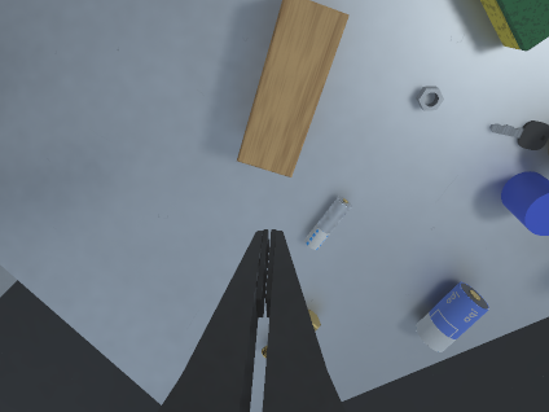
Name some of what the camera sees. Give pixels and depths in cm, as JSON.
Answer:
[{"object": "key", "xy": [526, 134], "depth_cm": 30.1}, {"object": "cylinder", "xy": [539, 204], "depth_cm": 28.8}, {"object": "battery", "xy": [328, 223], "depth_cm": 33.3}, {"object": "block", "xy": [290, 83], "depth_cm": 24.5}, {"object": "nut", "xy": [434, 103], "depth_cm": 29.3}]

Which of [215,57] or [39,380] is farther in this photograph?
[39,380]

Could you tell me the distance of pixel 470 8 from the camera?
0.267 meters

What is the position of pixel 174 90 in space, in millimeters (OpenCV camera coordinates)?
(-75, -86, 303)

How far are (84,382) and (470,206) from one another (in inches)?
65.91

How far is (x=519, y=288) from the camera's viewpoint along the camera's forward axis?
0.372 meters

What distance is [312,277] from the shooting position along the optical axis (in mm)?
376

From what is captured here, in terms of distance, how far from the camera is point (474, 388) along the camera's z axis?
1523mm

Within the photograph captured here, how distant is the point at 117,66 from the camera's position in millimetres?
297

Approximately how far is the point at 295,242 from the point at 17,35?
0.261 meters

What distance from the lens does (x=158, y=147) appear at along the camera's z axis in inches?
12.77

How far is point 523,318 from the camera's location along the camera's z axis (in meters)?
0.388

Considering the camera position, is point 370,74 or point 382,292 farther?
point 382,292

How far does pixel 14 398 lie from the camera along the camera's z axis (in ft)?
5.388

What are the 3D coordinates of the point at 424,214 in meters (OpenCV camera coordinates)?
(0.129, 0.007, 0.341)

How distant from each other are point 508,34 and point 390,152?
4.40 inches

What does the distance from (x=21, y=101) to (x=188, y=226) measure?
0.157m

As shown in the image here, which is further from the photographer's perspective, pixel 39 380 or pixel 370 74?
pixel 39 380
